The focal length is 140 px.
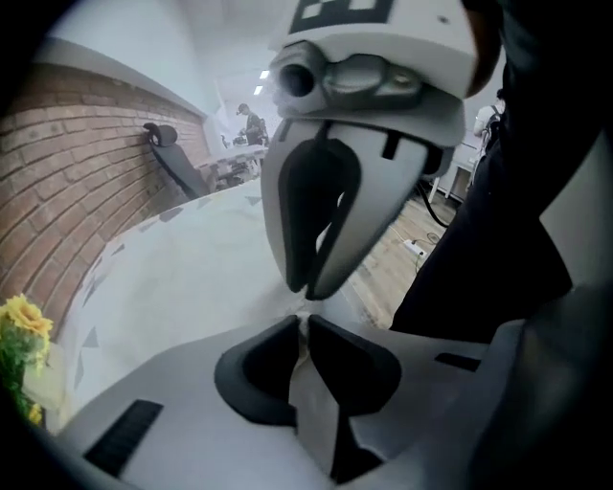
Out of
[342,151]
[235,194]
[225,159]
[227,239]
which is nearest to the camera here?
[342,151]

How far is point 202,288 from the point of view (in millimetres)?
137

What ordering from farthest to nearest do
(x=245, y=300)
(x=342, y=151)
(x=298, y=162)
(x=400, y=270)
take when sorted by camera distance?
(x=400, y=270) > (x=245, y=300) > (x=298, y=162) > (x=342, y=151)

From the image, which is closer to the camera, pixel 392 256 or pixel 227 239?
pixel 227 239

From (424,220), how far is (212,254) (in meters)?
2.017

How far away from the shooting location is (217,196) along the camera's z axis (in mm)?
339

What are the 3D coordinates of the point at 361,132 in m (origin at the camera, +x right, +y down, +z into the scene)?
(0.034, -0.065, 0.066)

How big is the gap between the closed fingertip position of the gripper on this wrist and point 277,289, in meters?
0.041

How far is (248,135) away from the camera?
87.41 inches

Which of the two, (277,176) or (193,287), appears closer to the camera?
(277,176)

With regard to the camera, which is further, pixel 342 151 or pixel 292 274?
pixel 292 274

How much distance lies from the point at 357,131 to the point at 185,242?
0.890 feet

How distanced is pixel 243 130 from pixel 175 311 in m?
3.145

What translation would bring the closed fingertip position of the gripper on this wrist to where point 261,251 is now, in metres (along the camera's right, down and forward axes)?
(-0.057, -0.047, 0.062)

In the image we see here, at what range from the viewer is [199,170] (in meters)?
1.055

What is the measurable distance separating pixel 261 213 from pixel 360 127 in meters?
0.202

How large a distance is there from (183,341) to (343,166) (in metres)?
0.191

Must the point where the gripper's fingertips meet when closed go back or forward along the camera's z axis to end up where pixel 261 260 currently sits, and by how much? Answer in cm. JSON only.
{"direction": "forward", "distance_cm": 5.1}

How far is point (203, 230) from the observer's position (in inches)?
8.76

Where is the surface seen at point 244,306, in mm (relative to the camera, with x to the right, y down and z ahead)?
(-52, 56, 121)

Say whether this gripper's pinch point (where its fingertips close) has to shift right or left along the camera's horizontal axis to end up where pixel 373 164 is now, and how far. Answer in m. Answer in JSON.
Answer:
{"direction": "right", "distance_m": 0.030}

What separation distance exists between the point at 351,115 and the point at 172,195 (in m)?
1.167

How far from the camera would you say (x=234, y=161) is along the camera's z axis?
3.716ft

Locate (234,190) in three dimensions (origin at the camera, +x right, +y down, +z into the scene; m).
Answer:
(-0.182, -0.148, 0.353)

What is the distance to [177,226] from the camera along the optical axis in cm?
24.9

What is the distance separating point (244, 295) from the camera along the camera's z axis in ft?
0.426

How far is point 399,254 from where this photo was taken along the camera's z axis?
1.081m
